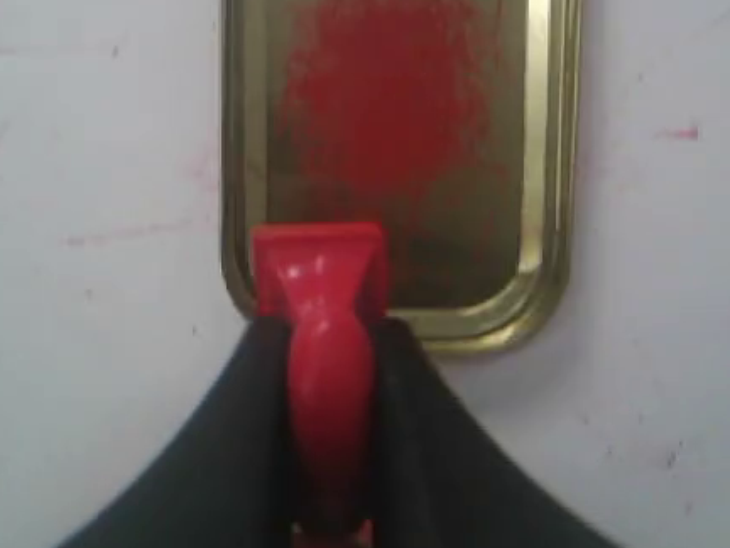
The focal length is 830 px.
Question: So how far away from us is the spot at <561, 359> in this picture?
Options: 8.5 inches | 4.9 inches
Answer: 8.5 inches

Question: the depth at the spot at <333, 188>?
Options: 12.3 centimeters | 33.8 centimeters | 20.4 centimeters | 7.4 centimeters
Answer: 20.4 centimeters

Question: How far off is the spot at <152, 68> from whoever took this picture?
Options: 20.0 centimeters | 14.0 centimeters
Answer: 20.0 centimeters

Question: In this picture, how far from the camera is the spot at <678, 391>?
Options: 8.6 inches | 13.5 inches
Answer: 8.6 inches

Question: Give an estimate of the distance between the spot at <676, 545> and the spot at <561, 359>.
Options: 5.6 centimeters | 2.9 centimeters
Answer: 5.6 centimeters

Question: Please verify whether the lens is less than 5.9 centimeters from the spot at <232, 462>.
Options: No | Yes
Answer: No

